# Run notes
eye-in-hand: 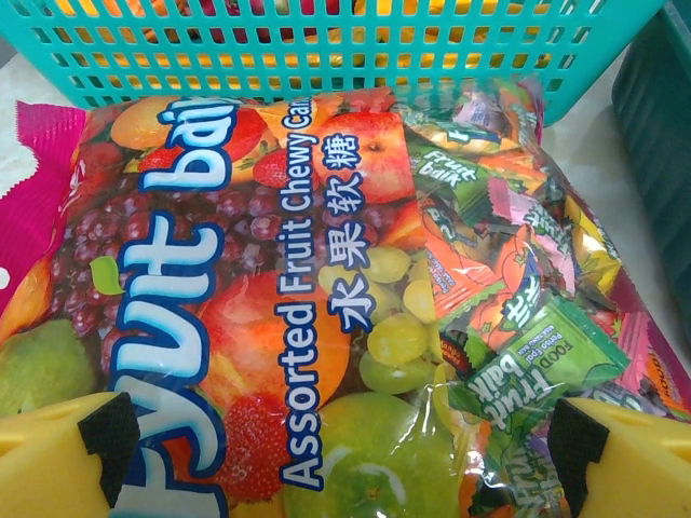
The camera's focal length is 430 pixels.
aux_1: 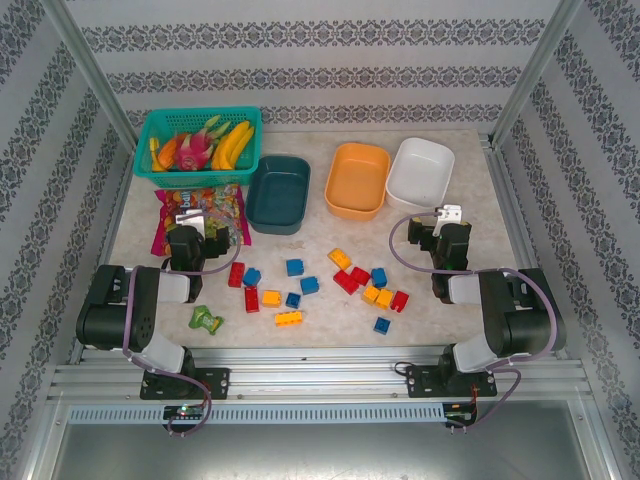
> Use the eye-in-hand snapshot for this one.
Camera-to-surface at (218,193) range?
13.5 cm
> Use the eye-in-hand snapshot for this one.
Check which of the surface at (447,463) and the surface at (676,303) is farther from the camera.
the surface at (676,303)
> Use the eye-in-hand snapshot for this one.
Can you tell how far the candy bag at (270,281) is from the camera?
11.9 cm
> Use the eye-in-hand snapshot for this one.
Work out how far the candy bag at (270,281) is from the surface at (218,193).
3.7 cm
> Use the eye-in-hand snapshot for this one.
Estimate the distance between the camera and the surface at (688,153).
16.0 cm
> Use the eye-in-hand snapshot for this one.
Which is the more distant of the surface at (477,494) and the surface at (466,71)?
the surface at (466,71)
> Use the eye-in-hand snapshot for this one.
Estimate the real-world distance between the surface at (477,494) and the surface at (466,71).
17.3 cm
